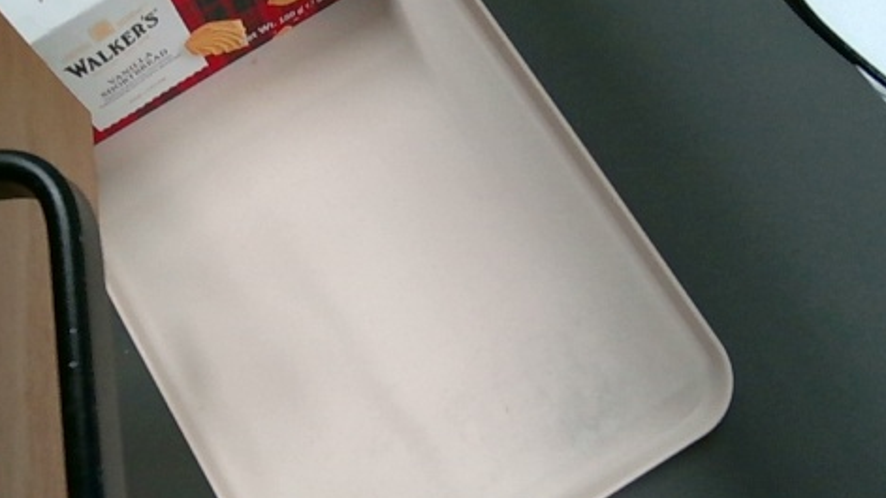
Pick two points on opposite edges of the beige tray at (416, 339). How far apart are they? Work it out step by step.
True size ≈ 27.3 cm
Edge pixels: (177, 416), (576, 140)
Apparent size = √((576 − 177)² + (416 − 140)²) = 485 px
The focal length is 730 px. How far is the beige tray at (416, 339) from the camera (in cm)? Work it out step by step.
Distance from the camera = focal length × true size / apparent size = 730 × 27.3 / 485 = 41.1 cm
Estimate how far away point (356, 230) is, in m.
0.414
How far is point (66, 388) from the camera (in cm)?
13.0
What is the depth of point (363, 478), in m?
0.390
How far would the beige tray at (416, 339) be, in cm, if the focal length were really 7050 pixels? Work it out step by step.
Distance from the camera = focal length × true size / apparent size = 7050 × 27.3 / 485 = 396.8 cm
